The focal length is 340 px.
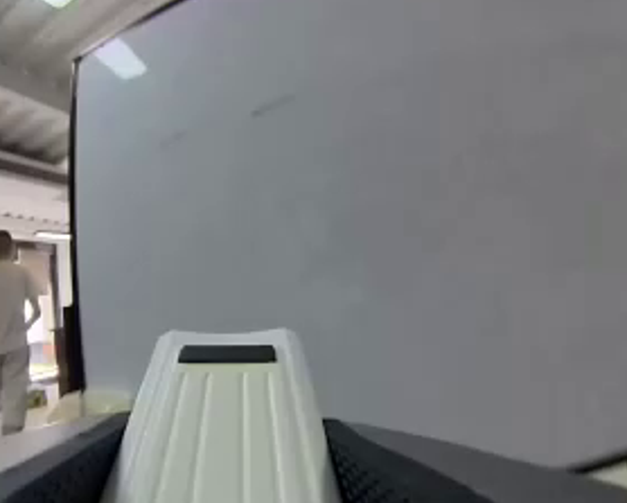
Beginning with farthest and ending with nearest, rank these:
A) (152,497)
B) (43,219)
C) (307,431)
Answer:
(43,219)
(307,431)
(152,497)

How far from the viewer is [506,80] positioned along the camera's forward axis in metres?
0.413

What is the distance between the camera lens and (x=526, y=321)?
1.280 ft

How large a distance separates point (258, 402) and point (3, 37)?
2695mm

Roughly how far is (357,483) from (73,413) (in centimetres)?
57.2

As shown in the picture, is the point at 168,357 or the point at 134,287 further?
the point at 134,287

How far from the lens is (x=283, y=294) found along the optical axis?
1.489 feet

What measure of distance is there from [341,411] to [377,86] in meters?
0.430

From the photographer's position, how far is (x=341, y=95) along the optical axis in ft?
1.501

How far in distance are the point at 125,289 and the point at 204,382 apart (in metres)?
0.507

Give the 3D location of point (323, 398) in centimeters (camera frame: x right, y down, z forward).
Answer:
(1.8, 18.9, 43.1)

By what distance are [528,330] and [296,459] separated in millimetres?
404

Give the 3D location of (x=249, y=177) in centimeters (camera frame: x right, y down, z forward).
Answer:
(-9.0, -10.8, 47.7)

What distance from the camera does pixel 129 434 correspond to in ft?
0.245

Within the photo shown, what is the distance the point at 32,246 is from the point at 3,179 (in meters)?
1.396

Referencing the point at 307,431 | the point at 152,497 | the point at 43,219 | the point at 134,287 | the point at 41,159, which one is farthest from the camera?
the point at 43,219

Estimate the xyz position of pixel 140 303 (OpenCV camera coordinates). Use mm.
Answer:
(-277, 88, 503)

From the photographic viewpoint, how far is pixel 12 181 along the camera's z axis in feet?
8.229

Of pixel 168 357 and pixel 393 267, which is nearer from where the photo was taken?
pixel 168 357

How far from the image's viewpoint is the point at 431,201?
16.69 inches

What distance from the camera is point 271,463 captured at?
79mm

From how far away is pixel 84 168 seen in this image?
556mm

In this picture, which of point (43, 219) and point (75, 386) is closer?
point (75, 386)
